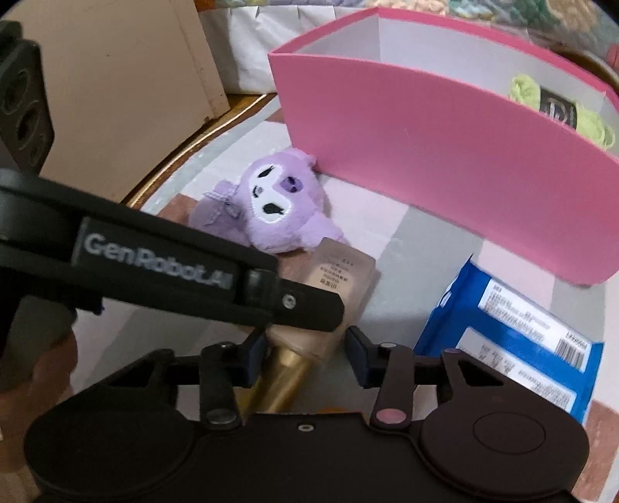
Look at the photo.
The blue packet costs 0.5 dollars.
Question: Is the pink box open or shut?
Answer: The pink box is open at the top.

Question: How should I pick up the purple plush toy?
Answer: Squeeze its soft body gently.

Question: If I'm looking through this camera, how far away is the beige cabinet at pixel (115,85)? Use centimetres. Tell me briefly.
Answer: I'd say 20.1 centimeters.

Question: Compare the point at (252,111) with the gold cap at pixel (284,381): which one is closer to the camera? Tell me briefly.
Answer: The gold cap at pixel (284,381) is closer.

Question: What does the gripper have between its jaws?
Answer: A small bottle with a gold cap.

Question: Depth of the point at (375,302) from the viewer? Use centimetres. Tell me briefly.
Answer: About 17.2 centimeters.

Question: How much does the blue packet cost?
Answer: 0.5 dollars

